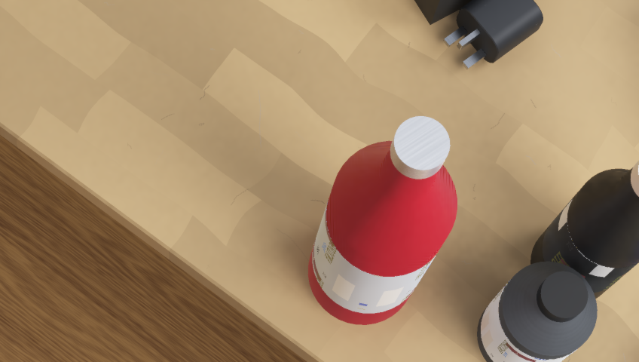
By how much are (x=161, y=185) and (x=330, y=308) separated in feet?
0.49

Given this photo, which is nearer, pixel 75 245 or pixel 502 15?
pixel 502 15

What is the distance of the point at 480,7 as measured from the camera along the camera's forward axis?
117.3cm

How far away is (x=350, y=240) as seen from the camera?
0.96 meters

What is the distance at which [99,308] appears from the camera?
1.83 meters

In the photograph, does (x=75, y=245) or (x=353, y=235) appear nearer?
(x=353, y=235)

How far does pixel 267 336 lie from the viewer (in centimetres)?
183.3

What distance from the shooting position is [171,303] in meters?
1.83

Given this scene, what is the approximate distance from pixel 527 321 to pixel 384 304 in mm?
98

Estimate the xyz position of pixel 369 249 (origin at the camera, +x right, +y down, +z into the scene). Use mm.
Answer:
(29, 40, 956)

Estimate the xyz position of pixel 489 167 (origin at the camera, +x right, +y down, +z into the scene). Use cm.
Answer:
(12.3, -1.0, 118.0)

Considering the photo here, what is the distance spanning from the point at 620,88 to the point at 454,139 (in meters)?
0.13

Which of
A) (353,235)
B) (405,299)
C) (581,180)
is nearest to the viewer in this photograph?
(353,235)

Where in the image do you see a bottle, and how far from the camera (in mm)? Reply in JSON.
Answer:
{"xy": [383, 224], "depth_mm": 935}

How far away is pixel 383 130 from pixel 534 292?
0.20 m

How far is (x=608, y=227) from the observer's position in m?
1.00

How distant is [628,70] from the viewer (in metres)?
1.21

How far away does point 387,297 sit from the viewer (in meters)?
1.06
